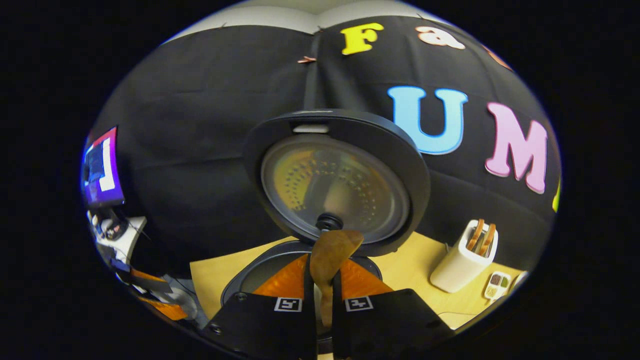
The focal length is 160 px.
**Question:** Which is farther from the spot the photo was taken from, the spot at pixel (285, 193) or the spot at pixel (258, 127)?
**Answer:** spot at pixel (285, 193)

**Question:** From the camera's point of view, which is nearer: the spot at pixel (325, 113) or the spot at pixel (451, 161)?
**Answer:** spot at pixel (325, 113)

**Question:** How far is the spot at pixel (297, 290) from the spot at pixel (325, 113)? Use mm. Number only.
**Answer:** 145

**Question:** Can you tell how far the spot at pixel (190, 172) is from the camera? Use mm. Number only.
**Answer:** 685

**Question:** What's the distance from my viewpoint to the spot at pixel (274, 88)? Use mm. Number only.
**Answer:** 769

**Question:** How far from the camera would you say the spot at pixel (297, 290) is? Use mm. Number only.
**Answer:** 74

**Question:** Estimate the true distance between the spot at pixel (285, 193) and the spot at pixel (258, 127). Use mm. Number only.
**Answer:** 122

